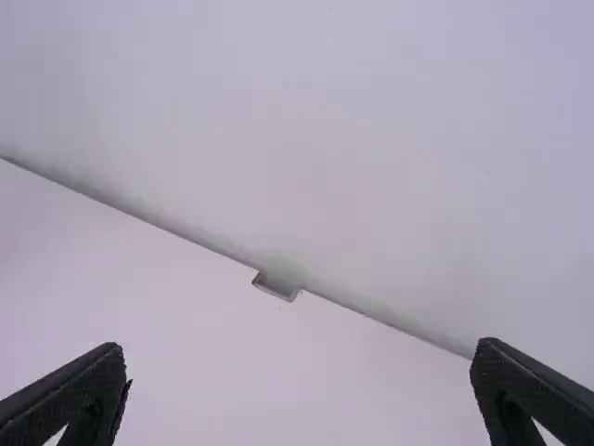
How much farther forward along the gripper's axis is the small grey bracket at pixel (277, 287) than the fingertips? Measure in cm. 36.4 centimetres
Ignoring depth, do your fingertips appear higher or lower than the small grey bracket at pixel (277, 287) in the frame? lower
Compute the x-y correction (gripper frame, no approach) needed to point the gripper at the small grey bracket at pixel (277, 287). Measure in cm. left: 3.3 centimetres, then down: 23.4 centimetres
